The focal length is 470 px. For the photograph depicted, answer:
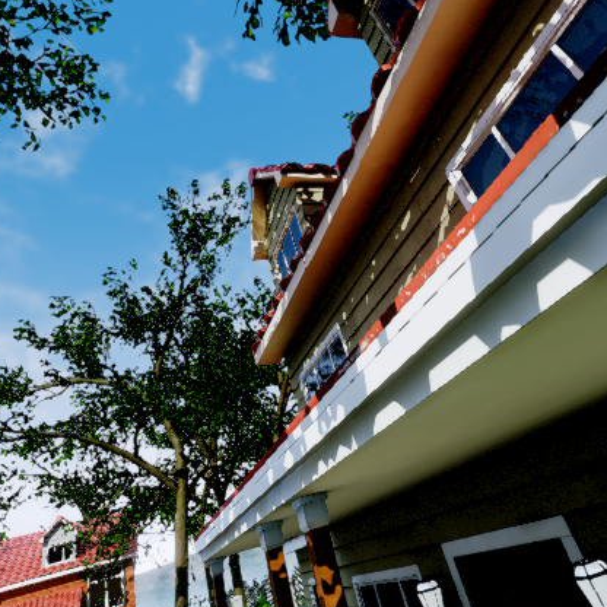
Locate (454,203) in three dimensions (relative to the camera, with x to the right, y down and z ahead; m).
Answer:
(1.40, -0.94, 4.24)

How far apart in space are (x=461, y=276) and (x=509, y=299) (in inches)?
5.6

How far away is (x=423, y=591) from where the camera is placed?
15.8 feet

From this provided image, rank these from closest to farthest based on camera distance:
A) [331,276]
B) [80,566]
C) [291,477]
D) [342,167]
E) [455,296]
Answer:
[455,296], [291,477], [342,167], [331,276], [80,566]

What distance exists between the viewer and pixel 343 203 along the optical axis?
5.37 meters

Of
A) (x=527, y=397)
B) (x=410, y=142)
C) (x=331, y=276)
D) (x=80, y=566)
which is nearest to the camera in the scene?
(x=527, y=397)

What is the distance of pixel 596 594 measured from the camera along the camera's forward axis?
10.0 feet

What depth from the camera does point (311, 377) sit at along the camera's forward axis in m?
8.05

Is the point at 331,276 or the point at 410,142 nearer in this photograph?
the point at 410,142

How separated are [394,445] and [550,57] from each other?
2.94 metres

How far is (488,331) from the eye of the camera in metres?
1.35

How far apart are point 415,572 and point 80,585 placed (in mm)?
33179

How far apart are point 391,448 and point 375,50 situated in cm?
459

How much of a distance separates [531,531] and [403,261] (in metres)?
2.64

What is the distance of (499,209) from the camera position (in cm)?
118

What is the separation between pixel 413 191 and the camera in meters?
4.80

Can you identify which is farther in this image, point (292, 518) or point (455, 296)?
point (292, 518)

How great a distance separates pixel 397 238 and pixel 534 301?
4.08 metres

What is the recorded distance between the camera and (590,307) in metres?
1.25

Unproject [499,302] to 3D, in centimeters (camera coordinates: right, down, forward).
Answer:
(54, -1, 130)

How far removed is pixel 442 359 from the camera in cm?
156

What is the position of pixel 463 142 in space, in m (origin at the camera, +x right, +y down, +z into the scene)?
(1.44, -1.46, 4.06)

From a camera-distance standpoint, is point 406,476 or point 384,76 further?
point 384,76
